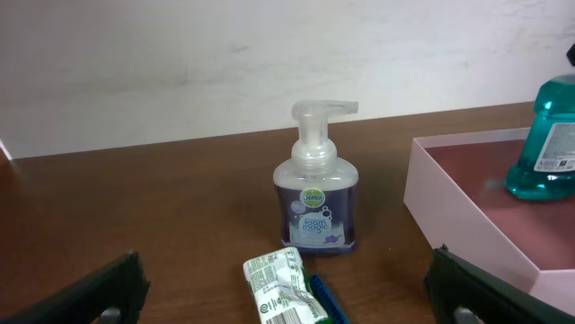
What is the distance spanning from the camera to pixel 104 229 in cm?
38.8

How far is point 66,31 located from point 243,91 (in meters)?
0.32

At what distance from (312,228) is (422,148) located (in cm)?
16.1

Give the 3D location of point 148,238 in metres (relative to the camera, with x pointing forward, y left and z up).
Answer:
(0.364, 0.175, -0.096)

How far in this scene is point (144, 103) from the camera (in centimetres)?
58.3

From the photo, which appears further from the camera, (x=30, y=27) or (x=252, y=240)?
(x=30, y=27)

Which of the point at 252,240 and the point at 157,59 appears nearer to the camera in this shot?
the point at 252,240

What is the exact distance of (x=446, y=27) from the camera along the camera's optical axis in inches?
21.96

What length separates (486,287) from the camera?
0.07 metres

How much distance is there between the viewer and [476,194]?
375 millimetres

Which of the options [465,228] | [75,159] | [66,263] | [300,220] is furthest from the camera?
[75,159]

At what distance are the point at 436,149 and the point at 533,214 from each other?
0.453ft

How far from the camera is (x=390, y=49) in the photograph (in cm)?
56.9

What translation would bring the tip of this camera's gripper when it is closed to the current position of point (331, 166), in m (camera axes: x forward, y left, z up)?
(0.170, -0.040, 0.030)

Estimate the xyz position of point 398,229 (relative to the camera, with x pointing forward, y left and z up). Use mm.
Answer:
(340, -129, -79)

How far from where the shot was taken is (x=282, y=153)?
53.2 cm

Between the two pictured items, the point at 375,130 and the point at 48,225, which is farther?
the point at 375,130

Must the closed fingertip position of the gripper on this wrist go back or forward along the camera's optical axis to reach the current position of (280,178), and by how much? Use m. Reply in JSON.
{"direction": "forward", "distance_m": 0.183}

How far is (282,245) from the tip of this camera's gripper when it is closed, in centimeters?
24.3

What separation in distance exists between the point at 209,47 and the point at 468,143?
0.45 meters

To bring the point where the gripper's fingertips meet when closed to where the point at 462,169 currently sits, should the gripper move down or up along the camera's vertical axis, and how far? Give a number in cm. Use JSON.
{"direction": "up", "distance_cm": 2.5}

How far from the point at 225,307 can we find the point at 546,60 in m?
0.77

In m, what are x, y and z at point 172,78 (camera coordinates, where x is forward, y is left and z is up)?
(0.565, 0.225, 0.163)

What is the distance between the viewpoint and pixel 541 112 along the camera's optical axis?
0.29 m

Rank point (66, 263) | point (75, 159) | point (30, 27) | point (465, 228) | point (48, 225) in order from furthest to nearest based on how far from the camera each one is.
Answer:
point (75, 159)
point (30, 27)
point (48, 225)
point (66, 263)
point (465, 228)

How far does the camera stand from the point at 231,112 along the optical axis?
1.992 ft

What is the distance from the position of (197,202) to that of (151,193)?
8.5cm
